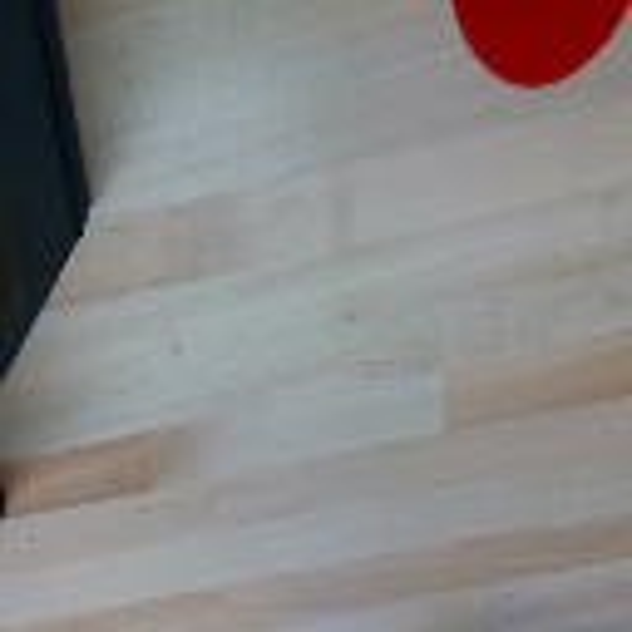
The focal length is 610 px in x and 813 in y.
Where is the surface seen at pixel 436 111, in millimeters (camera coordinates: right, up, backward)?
(63, 80, -322)

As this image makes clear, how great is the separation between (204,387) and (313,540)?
119mm

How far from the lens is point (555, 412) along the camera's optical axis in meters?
0.396

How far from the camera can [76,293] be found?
0.352 meters

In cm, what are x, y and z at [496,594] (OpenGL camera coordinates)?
(13.2, -15.4, -45.2)

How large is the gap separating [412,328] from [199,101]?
0.158m

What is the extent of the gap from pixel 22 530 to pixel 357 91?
0.309 meters

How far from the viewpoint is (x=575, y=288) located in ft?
1.196

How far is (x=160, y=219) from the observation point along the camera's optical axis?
337 millimetres

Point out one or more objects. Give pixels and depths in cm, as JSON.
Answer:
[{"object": "red cup", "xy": [545, 32], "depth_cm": 23.1}]

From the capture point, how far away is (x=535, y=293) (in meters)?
0.365

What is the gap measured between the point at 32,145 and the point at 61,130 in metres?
0.033

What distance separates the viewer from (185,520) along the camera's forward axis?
417 millimetres

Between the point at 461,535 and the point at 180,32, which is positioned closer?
the point at 180,32

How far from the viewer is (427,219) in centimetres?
34.5

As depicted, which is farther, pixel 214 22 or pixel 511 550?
pixel 511 550

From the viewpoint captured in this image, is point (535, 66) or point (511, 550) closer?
point (535, 66)

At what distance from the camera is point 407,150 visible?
0.329 meters
